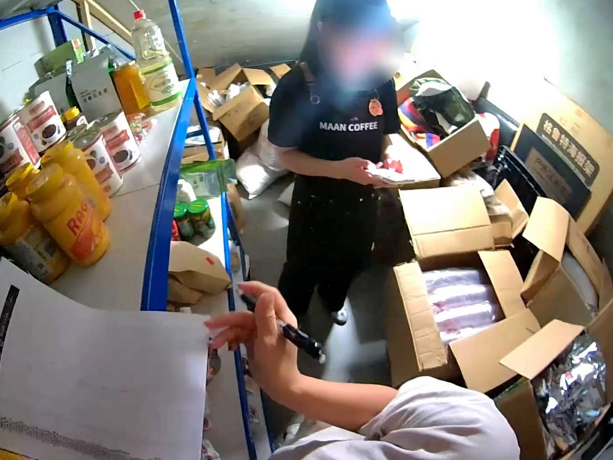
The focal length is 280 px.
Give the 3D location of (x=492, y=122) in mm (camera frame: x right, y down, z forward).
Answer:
(1196, -660, 1363)

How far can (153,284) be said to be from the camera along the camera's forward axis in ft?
1.005

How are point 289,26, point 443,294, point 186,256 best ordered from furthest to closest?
point 289,26 > point 443,294 > point 186,256

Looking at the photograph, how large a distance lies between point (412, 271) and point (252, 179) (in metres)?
1.543

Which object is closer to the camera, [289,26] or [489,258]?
[489,258]

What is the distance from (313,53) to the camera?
63.6 centimetres

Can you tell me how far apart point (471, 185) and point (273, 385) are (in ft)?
4.558

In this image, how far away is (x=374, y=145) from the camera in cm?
80.4

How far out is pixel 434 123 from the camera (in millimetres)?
1445

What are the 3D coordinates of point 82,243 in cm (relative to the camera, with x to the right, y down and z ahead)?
(-29.7, 1.8, 28.1)

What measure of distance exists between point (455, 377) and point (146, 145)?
1059 millimetres

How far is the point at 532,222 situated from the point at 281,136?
113.6cm

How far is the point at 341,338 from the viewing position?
148.0 cm

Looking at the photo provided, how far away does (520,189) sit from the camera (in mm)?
1206

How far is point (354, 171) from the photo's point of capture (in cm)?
70.5

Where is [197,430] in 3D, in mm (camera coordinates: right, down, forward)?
(-89, 176, 180)

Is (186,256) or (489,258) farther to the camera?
(489,258)

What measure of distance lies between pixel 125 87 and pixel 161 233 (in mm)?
524

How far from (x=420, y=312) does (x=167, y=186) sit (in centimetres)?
86.8

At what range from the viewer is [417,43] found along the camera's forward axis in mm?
1664

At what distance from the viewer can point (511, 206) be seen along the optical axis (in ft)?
4.021

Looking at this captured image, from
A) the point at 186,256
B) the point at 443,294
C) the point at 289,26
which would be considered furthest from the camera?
the point at 289,26
